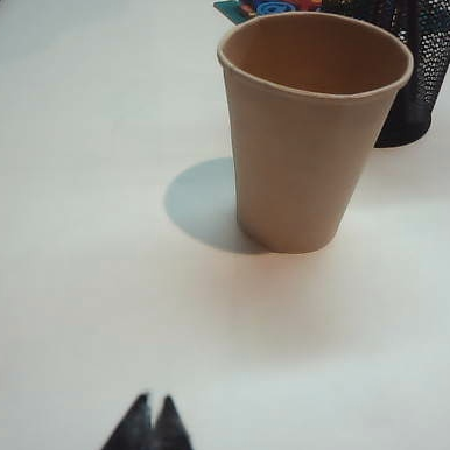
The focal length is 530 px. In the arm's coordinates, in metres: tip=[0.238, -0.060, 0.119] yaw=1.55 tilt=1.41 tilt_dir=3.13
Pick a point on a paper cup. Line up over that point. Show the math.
Paper cup: at (314, 127)
Going straight down, the gripper lands: below the picture
Error right in the picture ≈ 0.048 m
Error up in the picture ≈ 0.123 m
Picture right, in the arm's axes = (cos(yaw), sin(yaw)) = (cos(1.55), sin(1.55)) = (0.021, 1.000)
Picture up, in the arm's axes = (-sin(yaw), cos(yaw)) = (-1.000, 0.021)
Move = error right × picture right + error up × picture up = 0.048 × (0.021, 1.000) + 0.123 × (-1.000, 0.021) = (-0.122, 0.051) m
New position = tip + move = (0.238, -0.060) + (-0.122, 0.051) = (0.116, -0.009) m
Distance to move = √((-0.122)² + 0.051²) = 0.132 m
Lined up before the move (within 0.02 m)? 0.132 ≥ 0.02, so no
